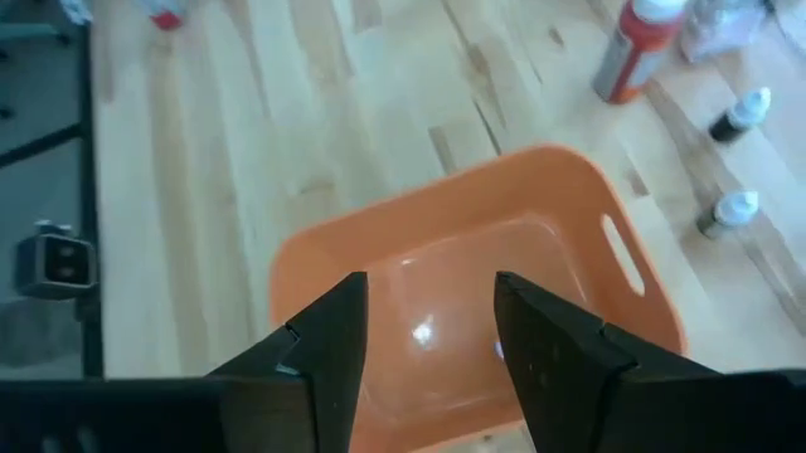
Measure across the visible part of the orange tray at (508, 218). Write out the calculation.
Actual size ~ 14.3 cm
Edges: (425, 186), (513, 423)
Apparent size = sqrt((513 - 425)**2 + (423 - 186)**2) = 253 px
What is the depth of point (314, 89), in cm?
37.9
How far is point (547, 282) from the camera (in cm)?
28.5
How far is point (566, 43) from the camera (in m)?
0.341
